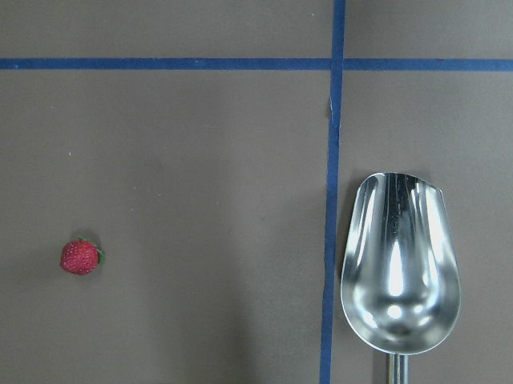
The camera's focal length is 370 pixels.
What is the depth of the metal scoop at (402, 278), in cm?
31.4
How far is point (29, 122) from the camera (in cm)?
33.9
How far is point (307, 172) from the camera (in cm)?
33.5
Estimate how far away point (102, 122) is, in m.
0.336
